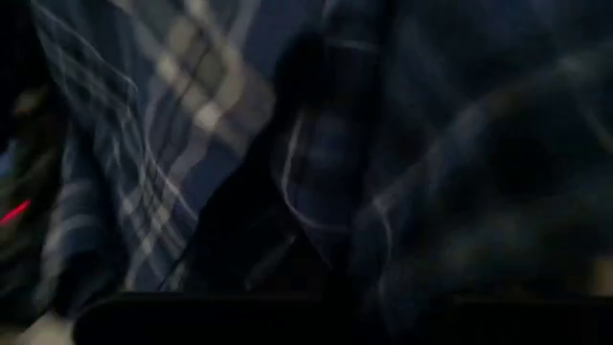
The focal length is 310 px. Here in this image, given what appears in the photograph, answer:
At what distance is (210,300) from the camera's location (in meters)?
0.035

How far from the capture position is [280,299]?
3.6 cm

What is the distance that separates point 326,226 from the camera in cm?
8.0

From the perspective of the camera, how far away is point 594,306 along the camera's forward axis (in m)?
0.035
